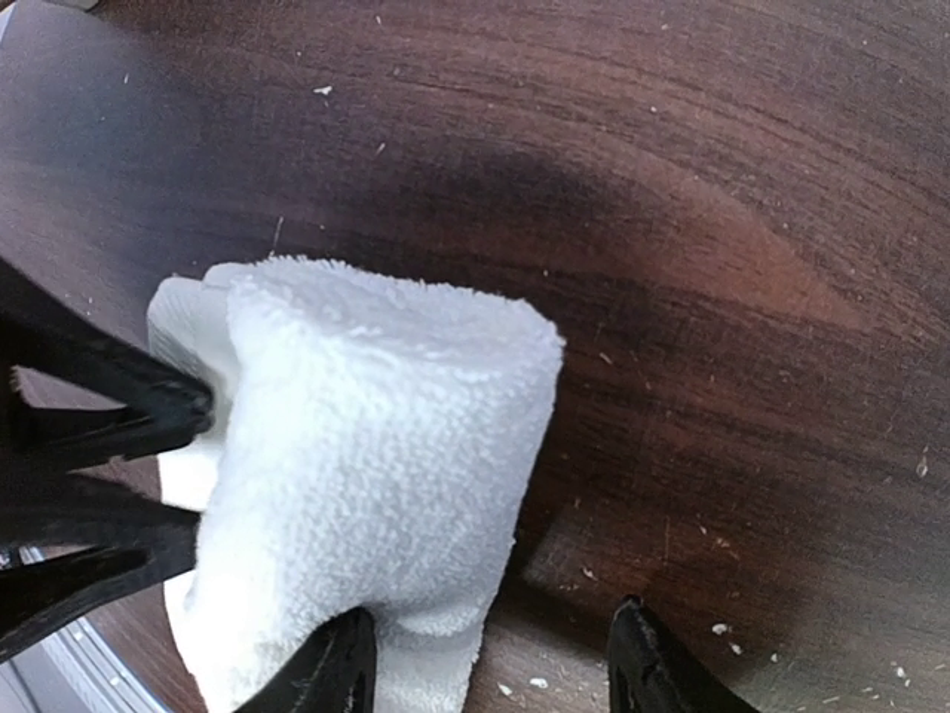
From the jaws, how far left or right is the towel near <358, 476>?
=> 0.8in to the left
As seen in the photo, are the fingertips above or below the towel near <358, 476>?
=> below
